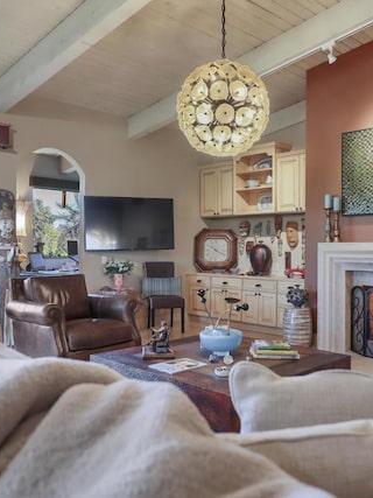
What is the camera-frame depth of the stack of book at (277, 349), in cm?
278.5
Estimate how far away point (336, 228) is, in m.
4.789
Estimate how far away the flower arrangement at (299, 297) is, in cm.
498.0
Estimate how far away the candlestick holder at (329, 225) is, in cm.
480.5
